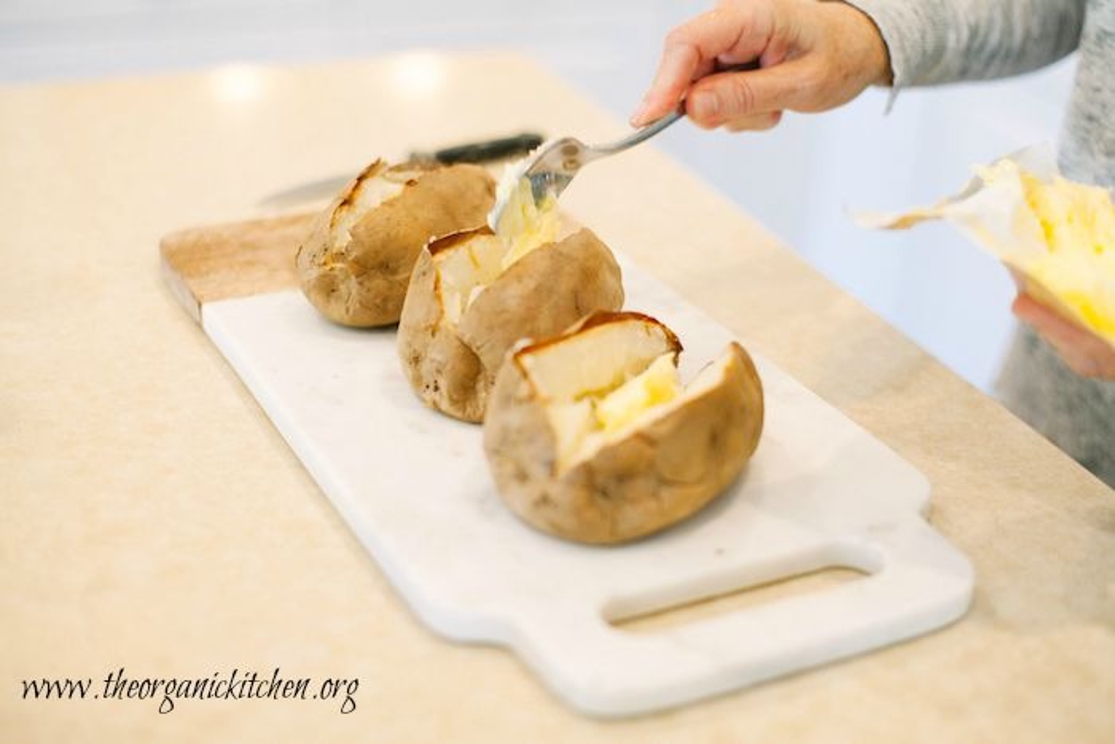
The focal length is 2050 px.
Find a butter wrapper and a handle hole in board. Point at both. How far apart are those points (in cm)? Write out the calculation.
Butter wrapper: pixel (1034, 233), depth: about 76.4 cm
Handle hole in board: pixel (736, 601), depth: about 75.5 cm
Difference in the image plane: about 17.6 cm
Depth difference = 76.4 - 75.5 = 0.9 cm
Total distance = sqrt(difference in the image plane^2 + depth difference^2) = sqrt(17.6^2 + 0.9^2) = 17.6 cm
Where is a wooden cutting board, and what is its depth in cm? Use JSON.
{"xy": [556, 579], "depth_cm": 74.2}
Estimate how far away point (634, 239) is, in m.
1.065
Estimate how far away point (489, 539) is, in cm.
76.3
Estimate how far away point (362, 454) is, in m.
0.817
